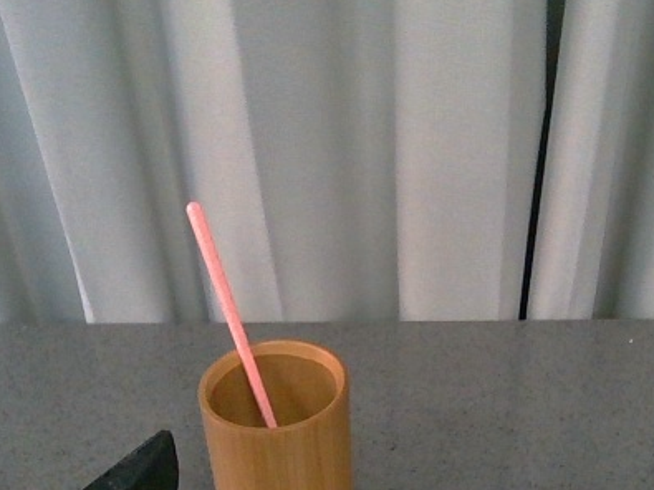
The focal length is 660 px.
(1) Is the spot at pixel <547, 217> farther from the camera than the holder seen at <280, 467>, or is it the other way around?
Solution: Probably the spot at pixel <547, 217>.
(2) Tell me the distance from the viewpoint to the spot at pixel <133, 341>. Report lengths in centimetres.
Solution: The camera is 63.7 centimetres from the spot at pixel <133, 341>.
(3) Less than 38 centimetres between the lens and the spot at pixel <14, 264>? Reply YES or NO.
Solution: NO
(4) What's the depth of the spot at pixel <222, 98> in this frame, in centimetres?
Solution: Close to 55.5 centimetres.
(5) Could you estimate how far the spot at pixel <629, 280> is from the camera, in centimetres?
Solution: 63.4 centimetres from the camera.
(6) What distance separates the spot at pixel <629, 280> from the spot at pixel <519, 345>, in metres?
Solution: 0.143 metres or so.
